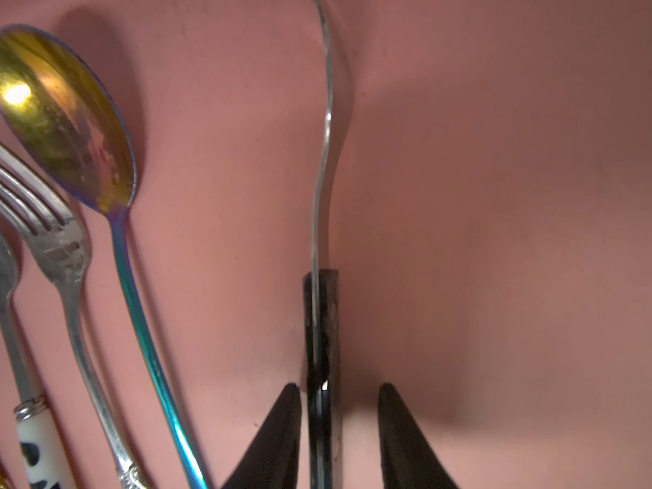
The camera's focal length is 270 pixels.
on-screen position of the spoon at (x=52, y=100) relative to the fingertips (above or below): above
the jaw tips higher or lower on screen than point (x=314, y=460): higher
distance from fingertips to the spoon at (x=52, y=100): 13 centimeters
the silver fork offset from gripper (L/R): 12 centimeters to the left
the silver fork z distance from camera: 10 centimeters
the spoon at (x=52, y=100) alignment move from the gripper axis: 9 centimeters to the left; 9 centimeters up
